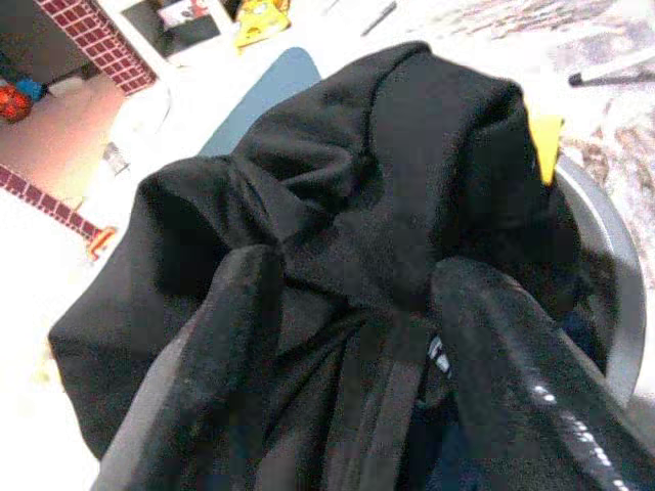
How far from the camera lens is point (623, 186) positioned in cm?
85.3

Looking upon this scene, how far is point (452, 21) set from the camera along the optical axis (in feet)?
4.252

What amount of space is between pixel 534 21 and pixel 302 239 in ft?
4.435

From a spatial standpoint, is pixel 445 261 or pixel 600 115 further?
pixel 600 115

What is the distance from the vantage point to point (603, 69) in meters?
0.966

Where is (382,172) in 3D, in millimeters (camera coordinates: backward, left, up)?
(-122, -15, 21)

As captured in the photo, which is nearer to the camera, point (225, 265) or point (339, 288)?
point (225, 265)

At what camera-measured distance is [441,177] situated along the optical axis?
0.422ft

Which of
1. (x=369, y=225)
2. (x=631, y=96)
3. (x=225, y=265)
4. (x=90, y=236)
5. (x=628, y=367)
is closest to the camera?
(x=225, y=265)

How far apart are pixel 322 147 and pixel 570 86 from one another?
1.124 meters

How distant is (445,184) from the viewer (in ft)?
0.420

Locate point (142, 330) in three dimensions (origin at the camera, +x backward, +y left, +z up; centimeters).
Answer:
(-11.0, 5.0, -2.3)

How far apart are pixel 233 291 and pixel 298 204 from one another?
62 mm

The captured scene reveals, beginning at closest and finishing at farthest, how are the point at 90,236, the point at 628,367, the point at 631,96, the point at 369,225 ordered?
the point at 369,225, the point at 628,367, the point at 631,96, the point at 90,236

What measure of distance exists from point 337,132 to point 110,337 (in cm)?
8.9

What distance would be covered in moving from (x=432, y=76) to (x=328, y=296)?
0.281ft

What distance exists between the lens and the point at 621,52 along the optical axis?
1006 mm

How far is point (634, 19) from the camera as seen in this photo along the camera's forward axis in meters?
1.040

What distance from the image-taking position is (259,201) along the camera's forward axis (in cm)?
12.4

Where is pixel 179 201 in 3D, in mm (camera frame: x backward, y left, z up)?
(-121, 44, 13)

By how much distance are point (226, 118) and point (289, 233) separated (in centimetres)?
31.4

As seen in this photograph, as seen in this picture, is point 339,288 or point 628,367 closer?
point 339,288

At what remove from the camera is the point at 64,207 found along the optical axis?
1.271 meters
